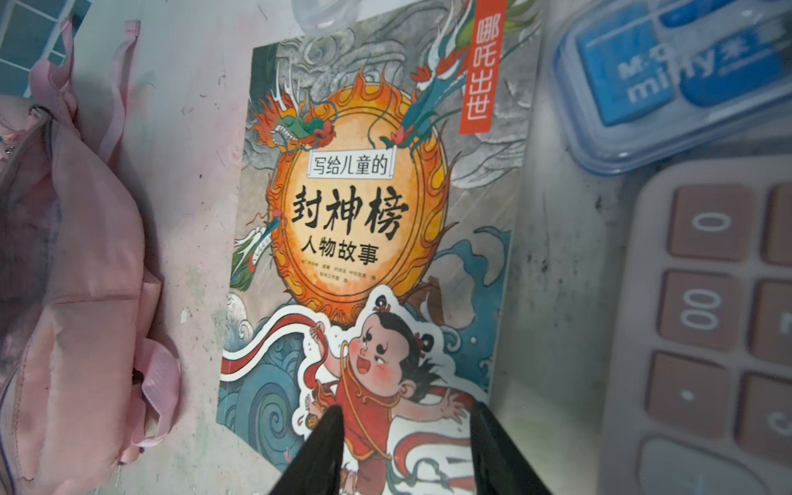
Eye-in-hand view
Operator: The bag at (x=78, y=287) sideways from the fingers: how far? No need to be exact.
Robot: left: 22cm
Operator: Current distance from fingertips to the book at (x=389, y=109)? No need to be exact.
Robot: 13cm
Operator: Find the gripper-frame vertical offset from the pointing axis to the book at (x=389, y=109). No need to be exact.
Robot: up: 9cm
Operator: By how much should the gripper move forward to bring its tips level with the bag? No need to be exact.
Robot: 10cm
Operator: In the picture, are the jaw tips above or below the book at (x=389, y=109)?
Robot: below
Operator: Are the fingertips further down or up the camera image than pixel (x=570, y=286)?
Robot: down
